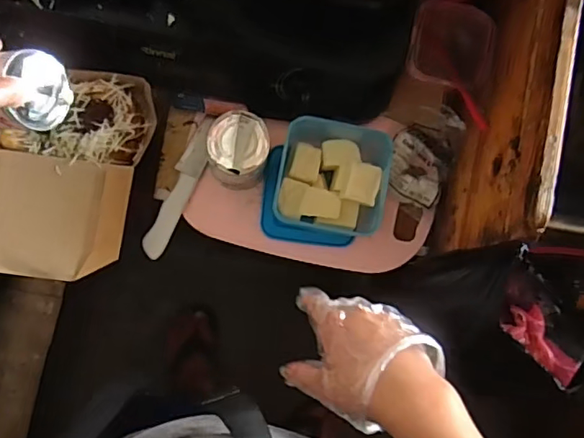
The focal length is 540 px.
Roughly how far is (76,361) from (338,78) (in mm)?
1020

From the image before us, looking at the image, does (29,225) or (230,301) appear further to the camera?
(230,301)

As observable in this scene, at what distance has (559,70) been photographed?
0.498 m

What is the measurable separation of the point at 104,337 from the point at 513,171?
1.150 metres

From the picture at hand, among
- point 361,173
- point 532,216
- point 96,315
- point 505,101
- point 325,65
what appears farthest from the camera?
point 96,315

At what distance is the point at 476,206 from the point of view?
609 millimetres

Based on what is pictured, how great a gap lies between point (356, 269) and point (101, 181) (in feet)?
1.108

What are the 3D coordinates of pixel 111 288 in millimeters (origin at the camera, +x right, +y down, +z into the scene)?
(-461, 177, 1373)

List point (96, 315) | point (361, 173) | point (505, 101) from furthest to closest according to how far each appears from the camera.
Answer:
1. point (96, 315)
2. point (361, 173)
3. point (505, 101)

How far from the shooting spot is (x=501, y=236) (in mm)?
529

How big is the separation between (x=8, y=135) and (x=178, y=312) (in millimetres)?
862

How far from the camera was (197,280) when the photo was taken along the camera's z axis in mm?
1431

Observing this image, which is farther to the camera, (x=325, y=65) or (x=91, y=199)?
(x=325, y=65)

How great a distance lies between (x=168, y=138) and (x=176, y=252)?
0.733 m

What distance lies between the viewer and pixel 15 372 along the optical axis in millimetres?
1141

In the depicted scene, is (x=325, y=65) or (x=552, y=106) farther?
(x=325, y=65)

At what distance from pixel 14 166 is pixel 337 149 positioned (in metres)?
0.386

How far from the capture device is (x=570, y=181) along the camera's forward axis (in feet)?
2.403

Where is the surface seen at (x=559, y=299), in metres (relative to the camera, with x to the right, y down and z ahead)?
(0.384, 0.115, 0.773)

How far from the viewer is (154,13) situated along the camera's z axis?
658 millimetres

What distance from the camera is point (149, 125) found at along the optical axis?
671mm

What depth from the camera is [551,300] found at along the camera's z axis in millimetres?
771

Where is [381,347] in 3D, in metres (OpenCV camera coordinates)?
(0.069, 0.100, 0.418)
